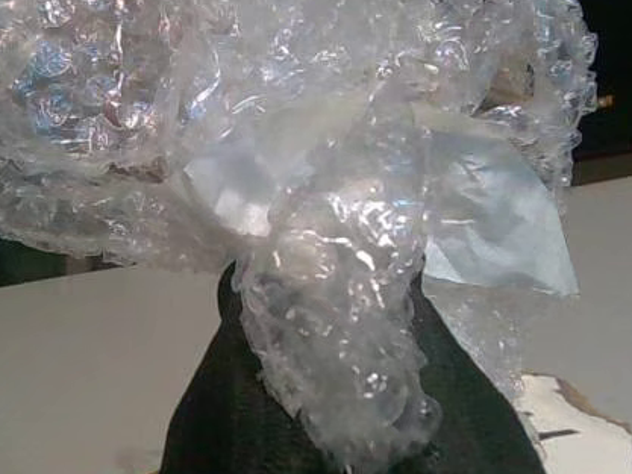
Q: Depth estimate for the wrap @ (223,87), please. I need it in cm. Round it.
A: 9
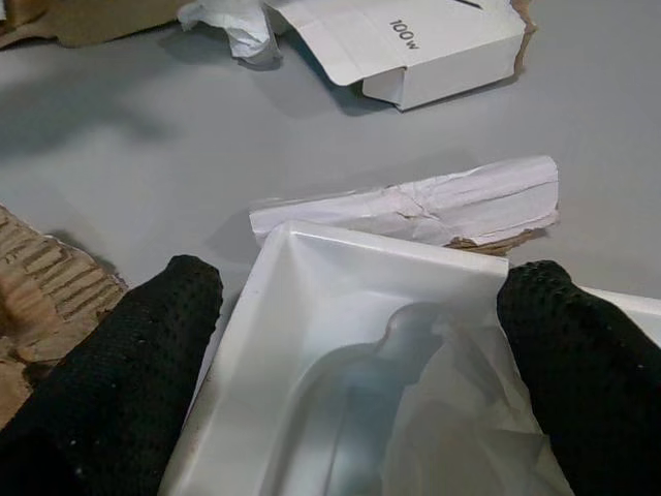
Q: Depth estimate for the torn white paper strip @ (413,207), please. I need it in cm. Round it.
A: 12
